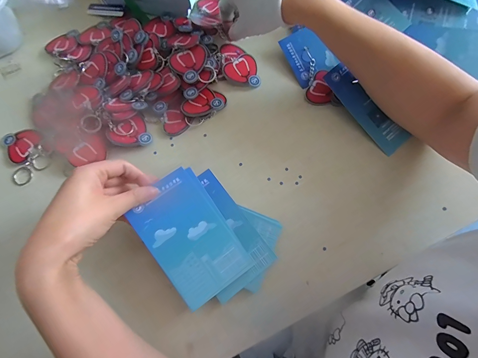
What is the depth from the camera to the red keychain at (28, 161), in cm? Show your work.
Edges: (10, 133), (26, 184)
True span parallel to the image plane ≈ 7.2 cm
Span in pixels = √((26 − 10)² + (184 − 133)²) = 53 px
Focal length ≈ 260 px
Depth = focal length × true span ÷ span in pixels = 260 × 7.2 ÷ 53 = 35.3 cm
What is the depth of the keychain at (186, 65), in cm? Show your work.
Edges: (168, 60), (206, 60)
True span parallel to the image plane ≈ 5.2 cm
Span in pixels = 206 − 168 = 38 px
Depth = focal length × true span ÷ span in pixels = 260 × 5.2 ÷ 38 = 35.6 cm
